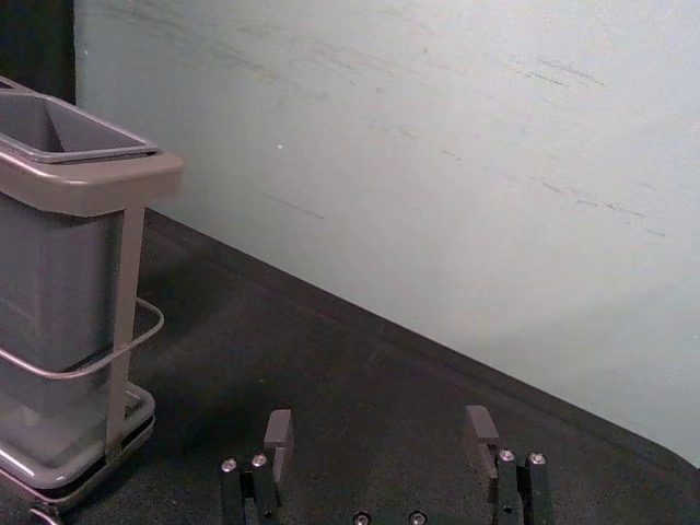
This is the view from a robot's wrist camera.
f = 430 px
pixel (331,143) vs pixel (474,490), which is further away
pixel (331,143)

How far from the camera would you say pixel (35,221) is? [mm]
145

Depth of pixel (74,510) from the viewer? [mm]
205

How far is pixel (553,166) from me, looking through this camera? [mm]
587

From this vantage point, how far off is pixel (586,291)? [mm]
628

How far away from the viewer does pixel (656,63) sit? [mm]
507

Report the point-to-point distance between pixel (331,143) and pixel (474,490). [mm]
542

